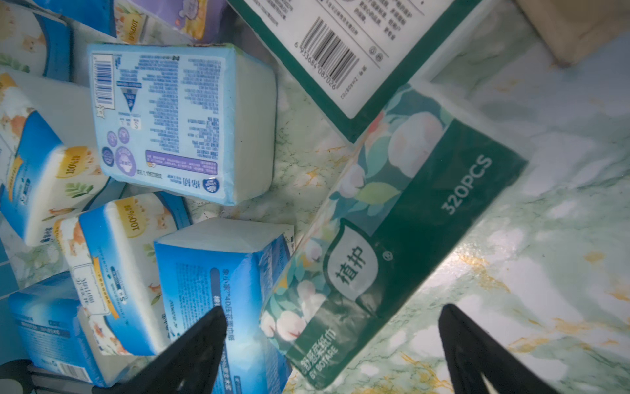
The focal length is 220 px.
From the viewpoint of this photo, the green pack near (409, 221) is 8.7 cm away.
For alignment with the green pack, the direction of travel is right.
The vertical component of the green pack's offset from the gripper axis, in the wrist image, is 4.0 cm up.
